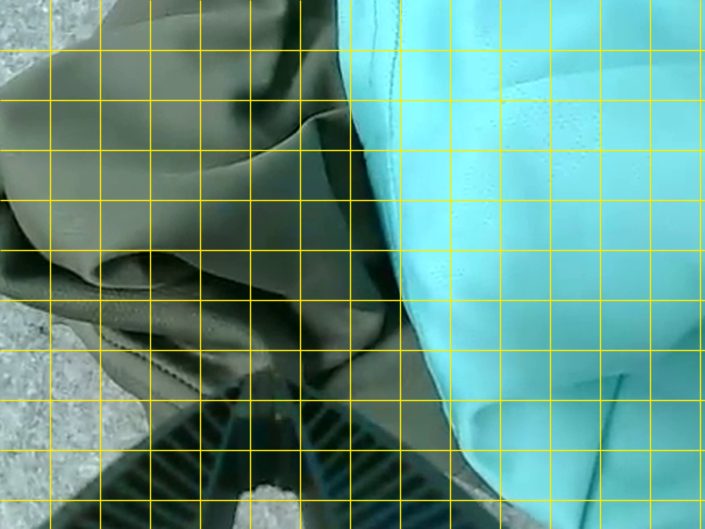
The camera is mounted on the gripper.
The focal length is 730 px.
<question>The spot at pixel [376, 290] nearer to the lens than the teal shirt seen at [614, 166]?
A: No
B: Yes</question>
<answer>A: No</answer>
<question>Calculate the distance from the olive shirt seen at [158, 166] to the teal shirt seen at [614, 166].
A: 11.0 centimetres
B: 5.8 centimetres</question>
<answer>A: 11.0 centimetres</answer>
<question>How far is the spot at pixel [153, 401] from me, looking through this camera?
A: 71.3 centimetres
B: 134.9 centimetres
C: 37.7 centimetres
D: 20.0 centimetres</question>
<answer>D: 20.0 centimetres</answer>
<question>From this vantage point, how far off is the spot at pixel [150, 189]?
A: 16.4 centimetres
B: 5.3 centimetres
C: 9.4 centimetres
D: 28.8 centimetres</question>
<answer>A: 16.4 centimetres</answer>
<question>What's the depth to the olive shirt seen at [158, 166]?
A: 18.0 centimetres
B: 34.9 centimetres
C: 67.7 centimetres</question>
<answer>A: 18.0 centimetres</answer>
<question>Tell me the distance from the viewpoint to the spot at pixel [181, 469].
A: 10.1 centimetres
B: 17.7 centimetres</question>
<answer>A: 10.1 centimetres</answer>
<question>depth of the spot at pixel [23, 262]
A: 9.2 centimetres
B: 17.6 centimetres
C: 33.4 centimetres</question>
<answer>B: 17.6 centimetres</answer>
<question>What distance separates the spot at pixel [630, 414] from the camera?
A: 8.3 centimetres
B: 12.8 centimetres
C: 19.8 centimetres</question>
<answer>C: 19.8 centimetres</answer>
